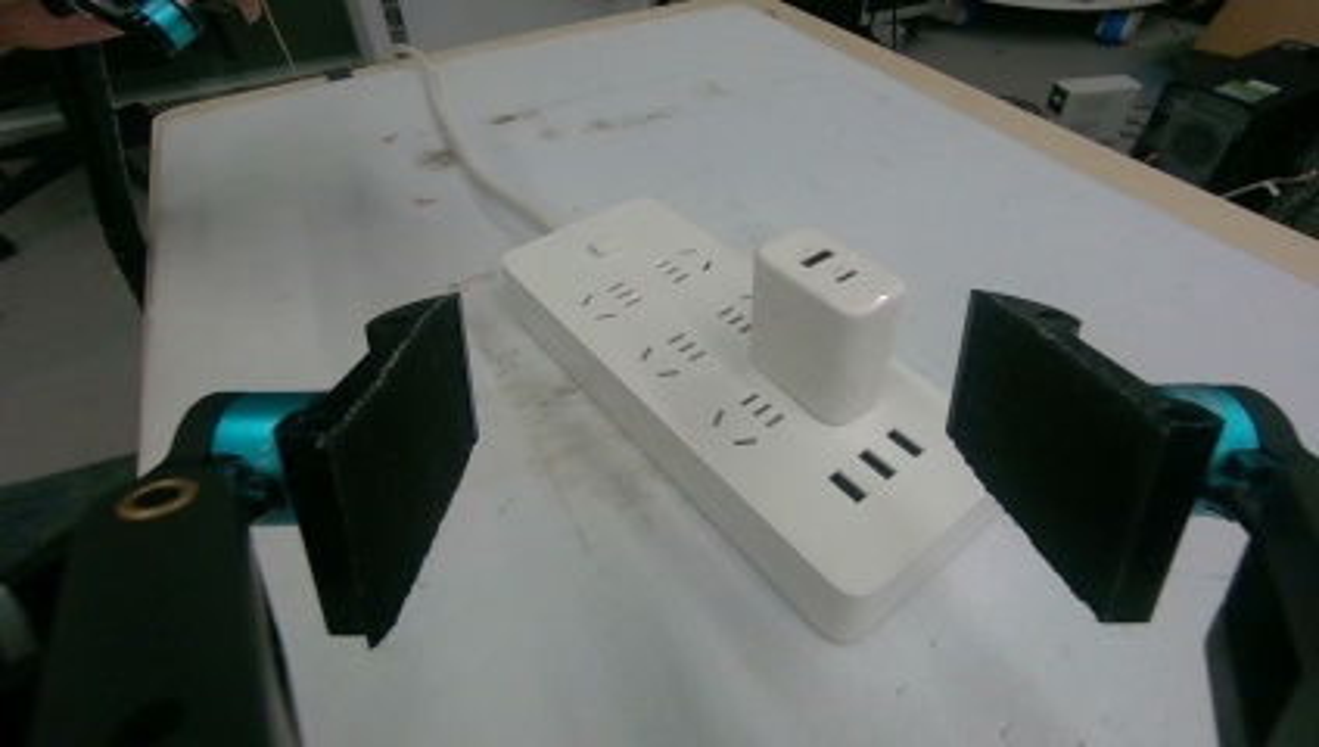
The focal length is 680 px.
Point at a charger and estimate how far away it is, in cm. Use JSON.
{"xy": [825, 325], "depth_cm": 20.7}
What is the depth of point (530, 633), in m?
0.212
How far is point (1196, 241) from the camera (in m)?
0.347
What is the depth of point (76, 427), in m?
1.239
